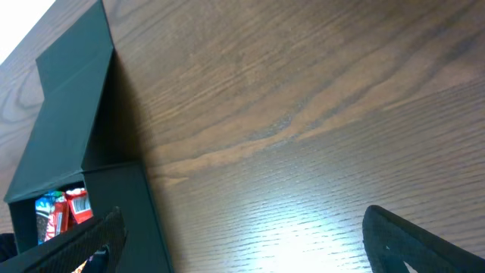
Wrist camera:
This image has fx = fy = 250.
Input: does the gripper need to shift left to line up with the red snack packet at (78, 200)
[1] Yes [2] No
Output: 1
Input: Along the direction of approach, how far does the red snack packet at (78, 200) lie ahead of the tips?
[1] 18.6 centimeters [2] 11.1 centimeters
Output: 1
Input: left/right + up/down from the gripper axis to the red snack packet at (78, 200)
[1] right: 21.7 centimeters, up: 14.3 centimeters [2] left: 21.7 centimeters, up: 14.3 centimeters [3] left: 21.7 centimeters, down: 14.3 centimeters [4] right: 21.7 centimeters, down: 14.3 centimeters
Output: 3
